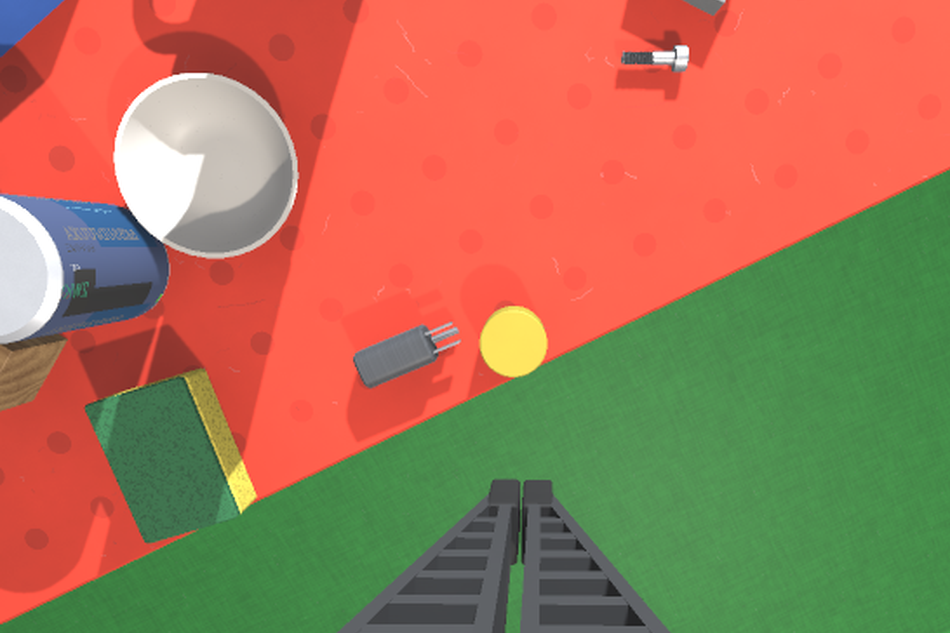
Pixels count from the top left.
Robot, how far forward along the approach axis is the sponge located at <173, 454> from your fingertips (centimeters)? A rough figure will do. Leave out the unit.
26
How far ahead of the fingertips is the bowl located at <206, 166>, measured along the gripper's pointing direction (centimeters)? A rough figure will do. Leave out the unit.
29
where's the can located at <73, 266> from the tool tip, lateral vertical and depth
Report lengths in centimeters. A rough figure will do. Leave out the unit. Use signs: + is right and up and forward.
-23, 5, 19
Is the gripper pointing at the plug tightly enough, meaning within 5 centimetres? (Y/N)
N
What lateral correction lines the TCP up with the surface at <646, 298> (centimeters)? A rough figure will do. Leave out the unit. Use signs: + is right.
8
